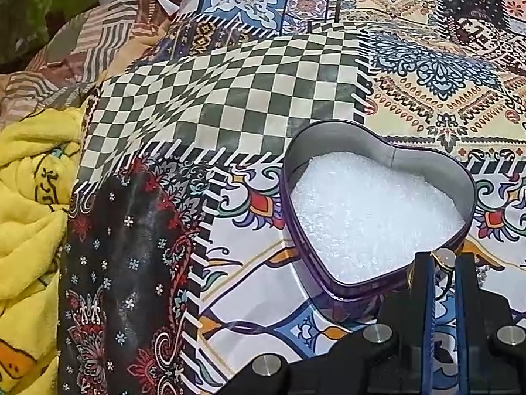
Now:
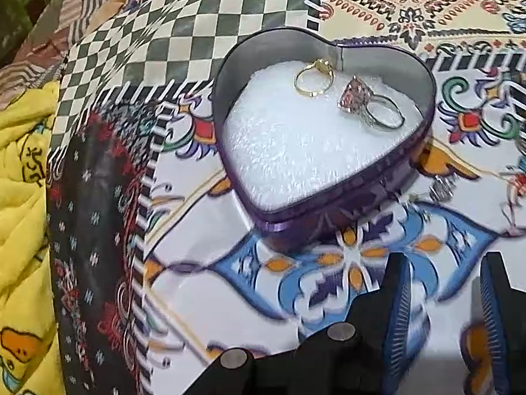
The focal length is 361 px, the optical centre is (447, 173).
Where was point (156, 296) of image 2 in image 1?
[212, 351]
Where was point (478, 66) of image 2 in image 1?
[503, 171]
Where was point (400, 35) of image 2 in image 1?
[438, 138]
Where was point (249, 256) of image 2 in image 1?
[307, 323]
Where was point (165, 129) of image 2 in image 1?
[219, 195]
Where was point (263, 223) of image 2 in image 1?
[336, 297]
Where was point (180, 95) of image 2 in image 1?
[231, 164]
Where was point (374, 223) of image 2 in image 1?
hidden
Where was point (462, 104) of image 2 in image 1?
[488, 204]
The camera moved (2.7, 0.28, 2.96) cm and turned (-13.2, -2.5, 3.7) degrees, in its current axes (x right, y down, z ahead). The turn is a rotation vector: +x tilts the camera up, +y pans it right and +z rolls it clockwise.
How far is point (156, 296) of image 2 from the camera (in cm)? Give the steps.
Same point in image 1: (212, 351)
Lens distortion: too large to triangulate
Depth by eye ≈ 10.1 cm
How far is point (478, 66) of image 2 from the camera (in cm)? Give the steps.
Same point in image 1: (503, 171)
Lens distortion: small
With the camera's turn undone = (503, 171) rotated by (13.2, 2.5, -3.7) degrees = (518, 82)
Shift in x = 518 − 478 = 40 px
Pixels from centre = 518 − 447 = 71 px
Depth = (focal length × move right − pixels from centre × move ahead) / shift = (361 × 2.7 − 71 × 2.96) / 40 = (974.7 − 210.16) / 40 = 764.54 / 40 = 19.1 cm
